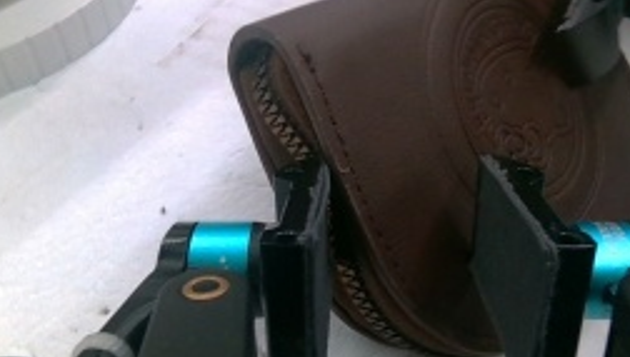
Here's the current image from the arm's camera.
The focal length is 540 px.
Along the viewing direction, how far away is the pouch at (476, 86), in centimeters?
About 11.9 centimeters from the camera.
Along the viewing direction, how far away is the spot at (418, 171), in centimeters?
About 10.5 centimeters from the camera.
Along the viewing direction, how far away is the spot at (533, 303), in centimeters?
About 7.5 centimeters from the camera.
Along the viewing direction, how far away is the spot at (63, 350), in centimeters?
About 12.5 centimeters from the camera.
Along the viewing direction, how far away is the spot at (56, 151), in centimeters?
About 16.5 centimeters from the camera.
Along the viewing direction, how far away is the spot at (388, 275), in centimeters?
About 9.8 centimeters from the camera.
